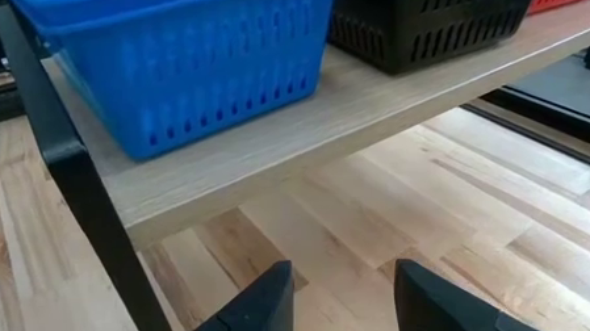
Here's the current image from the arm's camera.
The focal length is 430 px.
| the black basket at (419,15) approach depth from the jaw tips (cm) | 11.6 |
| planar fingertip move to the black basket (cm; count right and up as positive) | 3.9, 6.8 |
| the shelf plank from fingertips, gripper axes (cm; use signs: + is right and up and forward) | -6.1, 0.6, 5.3 |
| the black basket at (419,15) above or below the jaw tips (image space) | above |
